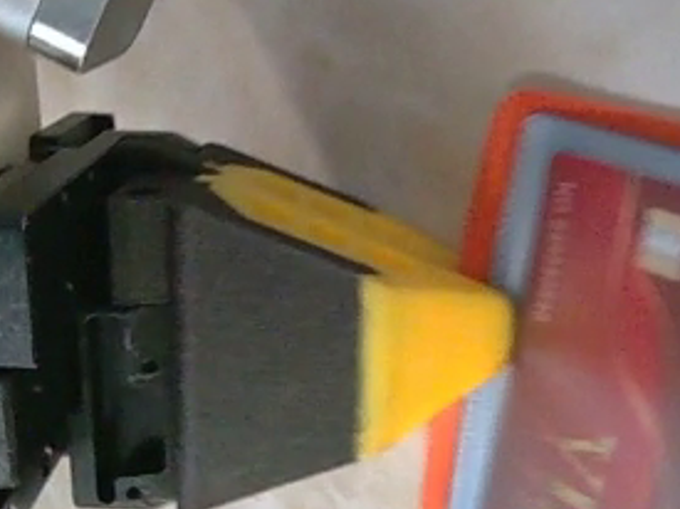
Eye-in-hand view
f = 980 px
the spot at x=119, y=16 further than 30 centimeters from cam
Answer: no
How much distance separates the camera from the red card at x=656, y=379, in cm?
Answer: 16.5 centimeters
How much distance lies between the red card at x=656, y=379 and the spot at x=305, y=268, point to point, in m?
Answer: 0.062 meters
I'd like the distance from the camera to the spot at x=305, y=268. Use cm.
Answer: 16.5 centimeters
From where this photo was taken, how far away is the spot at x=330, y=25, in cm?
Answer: 22.6 centimeters
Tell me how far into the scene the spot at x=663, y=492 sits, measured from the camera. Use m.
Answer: 0.166 meters
